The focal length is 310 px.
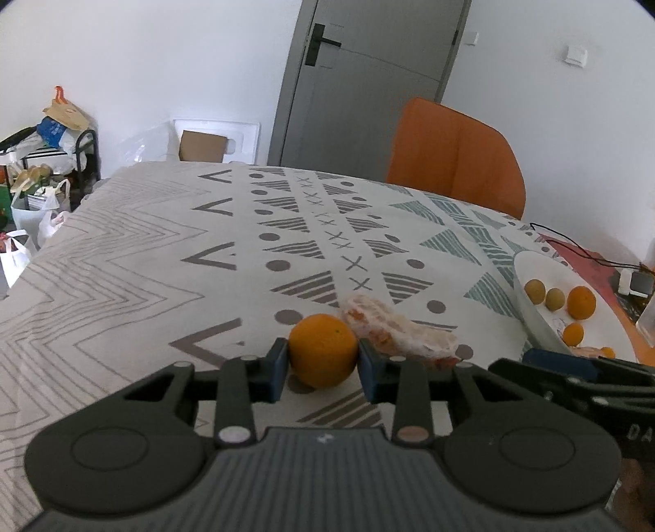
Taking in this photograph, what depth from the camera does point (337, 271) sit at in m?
0.24

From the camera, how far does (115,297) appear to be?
0.17m

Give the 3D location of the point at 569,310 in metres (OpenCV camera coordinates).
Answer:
(0.296, 0.045, 0.278)

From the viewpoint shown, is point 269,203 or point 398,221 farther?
point 398,221

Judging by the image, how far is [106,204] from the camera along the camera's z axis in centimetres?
25.0

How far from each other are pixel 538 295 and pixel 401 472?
12.10 inches

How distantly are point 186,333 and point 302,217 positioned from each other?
17.6cm

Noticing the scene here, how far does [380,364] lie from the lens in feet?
0.36

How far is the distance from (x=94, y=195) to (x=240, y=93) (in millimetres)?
1306

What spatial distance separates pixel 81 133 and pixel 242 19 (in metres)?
0.96

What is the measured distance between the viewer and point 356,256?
0.26m

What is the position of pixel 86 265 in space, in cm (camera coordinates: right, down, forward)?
(-18.2, -0.5, 18.1)

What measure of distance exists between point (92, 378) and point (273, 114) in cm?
153.7

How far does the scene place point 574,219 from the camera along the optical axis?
76.2cm

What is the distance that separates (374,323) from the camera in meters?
0.19

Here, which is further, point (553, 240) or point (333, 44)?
point (333, 44)

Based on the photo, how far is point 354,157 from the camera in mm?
1615

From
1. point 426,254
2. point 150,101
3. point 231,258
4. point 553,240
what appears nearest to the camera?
point 231,258

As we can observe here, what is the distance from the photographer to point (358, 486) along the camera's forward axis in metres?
0.04

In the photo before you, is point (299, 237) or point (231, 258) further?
point (299, 237)

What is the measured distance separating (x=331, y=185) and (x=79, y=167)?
4.829 feet

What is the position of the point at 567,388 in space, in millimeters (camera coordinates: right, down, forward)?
(108, 51, 96)

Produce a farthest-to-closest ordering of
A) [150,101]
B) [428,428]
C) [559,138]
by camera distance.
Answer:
[150,101] > [559,138] > [428,428]
